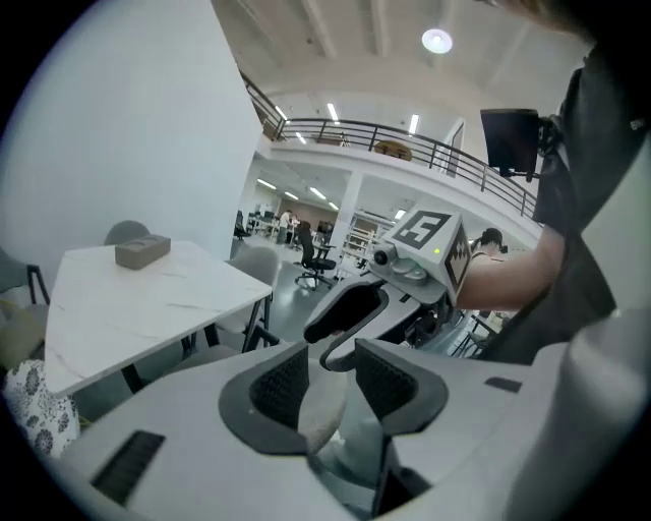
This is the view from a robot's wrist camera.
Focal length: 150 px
How far does the camera sit from point column 382, row 310 (centimeters)?
=> Around 13.6 cm
How far into the scene is point column 190, row 192, counting from the camera (centimeters)?
=> Around 103.8 cm
Is point column 291, row 304 more in the foreground than point column 309, row 143?
=> Yes
Give me the depth of point column 438, row 252. Measure in centimeters.
=> Around 11.9 cm
When you look at this picture and think about how far things are from the camera, which would you say is nearer, point column 341, row 165 or point column 313, row 329?
=> Point column 313, row 329
